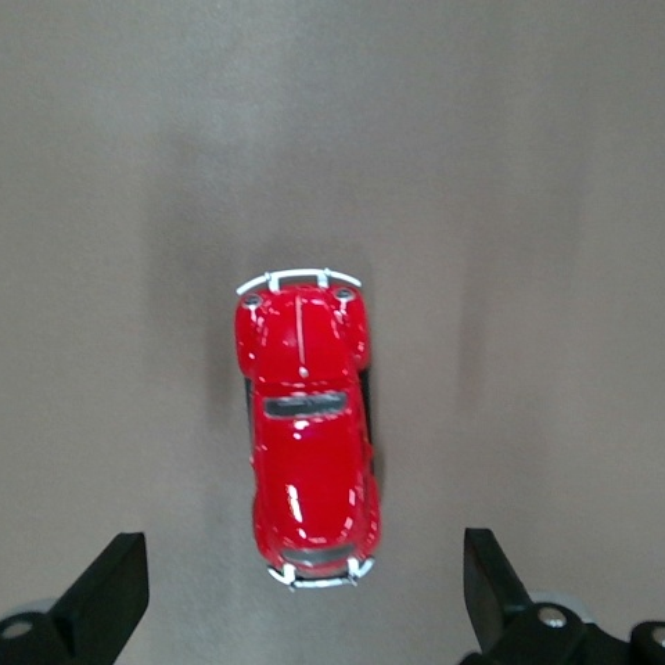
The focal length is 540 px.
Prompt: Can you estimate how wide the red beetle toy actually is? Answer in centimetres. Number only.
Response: 3.8

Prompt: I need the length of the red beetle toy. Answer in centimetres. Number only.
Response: 11.6

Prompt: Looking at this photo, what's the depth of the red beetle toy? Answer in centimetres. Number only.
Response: 17.1

